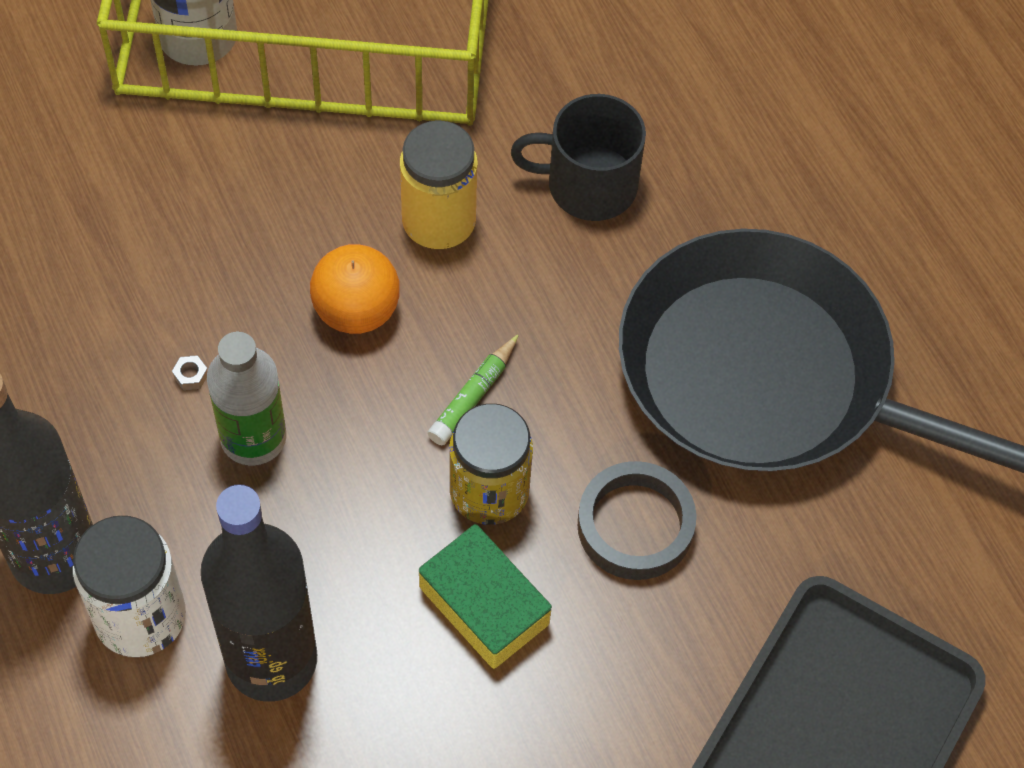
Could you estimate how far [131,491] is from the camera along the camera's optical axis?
173.1 cm

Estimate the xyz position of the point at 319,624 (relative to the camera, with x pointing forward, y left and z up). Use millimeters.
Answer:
(1679, 159, -199)

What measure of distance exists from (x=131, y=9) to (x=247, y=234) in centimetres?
27.6

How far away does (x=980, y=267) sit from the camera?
1860 mm

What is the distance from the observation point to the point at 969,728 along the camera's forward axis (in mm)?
1653

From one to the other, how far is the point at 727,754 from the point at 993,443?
34.6cm

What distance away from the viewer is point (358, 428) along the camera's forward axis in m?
1.765

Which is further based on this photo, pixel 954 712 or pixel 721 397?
pixel 721 397

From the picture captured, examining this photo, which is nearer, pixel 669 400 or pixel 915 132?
pixel 669 400

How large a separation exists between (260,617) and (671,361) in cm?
49.1

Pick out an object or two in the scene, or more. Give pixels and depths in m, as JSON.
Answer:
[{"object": "nut", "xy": [187, 365], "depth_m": 1.781}, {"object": "sponge", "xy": [484, 596], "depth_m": 1.653}]

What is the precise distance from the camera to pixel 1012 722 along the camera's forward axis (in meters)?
1.657

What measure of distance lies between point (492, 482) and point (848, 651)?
1.073ft

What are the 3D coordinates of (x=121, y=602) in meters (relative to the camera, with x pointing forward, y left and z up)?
(1.559, 0.299, -0.168)

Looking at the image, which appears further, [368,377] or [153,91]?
[153,91]

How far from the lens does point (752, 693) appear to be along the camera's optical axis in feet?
5.443

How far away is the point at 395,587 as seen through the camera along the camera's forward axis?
169.7 centimetres

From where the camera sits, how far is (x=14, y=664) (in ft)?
5.431
